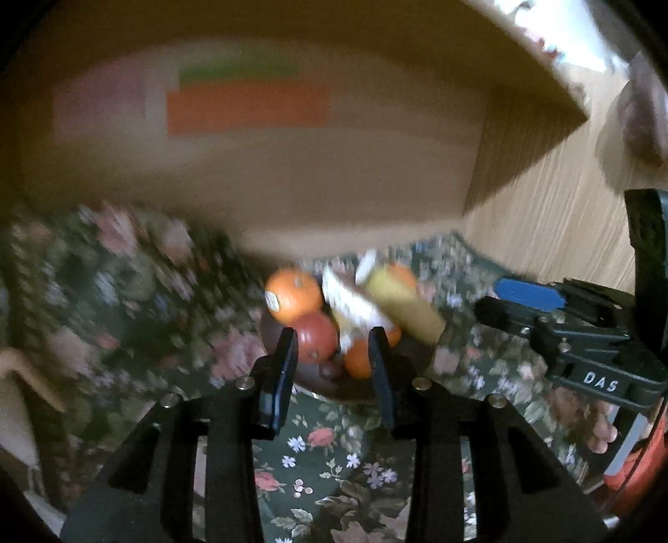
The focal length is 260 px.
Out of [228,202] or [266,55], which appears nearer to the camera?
[266,55]

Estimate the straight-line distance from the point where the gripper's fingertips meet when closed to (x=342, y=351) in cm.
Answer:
12.9

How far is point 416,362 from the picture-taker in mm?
245

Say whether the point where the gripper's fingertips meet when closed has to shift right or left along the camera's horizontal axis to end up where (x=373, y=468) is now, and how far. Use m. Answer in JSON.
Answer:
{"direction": "right", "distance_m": 0.032}

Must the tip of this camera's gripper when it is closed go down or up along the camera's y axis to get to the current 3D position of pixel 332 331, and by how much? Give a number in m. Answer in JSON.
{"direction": "down", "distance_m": 0.023}

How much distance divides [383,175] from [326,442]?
36.2 centimetres

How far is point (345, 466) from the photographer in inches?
6.27

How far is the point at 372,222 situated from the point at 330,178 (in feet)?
0.365

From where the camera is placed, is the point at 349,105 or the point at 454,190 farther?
the point at 454,190

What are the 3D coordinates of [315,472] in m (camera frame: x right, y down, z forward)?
(-0.014, 0.158, 0.153)

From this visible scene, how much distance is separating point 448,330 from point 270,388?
282 millimetres

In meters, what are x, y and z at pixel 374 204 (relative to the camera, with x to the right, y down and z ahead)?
(0.066, -0.104, 0.403)

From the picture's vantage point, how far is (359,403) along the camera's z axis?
194mm

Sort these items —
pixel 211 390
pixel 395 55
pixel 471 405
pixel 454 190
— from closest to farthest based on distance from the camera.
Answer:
pixel 471 405 → pixel 211 390 → pixel 395 55 → pixel 454 190

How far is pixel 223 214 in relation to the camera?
31.6cm

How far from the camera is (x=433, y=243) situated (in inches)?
18.39

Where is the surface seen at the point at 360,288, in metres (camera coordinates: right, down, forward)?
(0.027, 0.020, 0.261)

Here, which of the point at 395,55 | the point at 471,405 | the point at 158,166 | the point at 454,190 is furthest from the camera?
the point at 454,190

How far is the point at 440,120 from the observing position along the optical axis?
13.81 inches

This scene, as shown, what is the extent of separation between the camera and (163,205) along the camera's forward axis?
10.71 inches

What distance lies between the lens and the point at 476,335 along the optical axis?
294mm

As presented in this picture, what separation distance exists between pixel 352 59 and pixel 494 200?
13.78 inches

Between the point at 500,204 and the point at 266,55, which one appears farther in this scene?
the point at 500,204

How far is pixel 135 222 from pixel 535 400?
0.448 metres

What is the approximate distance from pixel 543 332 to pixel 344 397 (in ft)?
0.536

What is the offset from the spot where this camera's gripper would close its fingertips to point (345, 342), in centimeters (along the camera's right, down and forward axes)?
(1.2, 3.6, 10.9)

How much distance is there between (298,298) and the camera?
0.840 ft
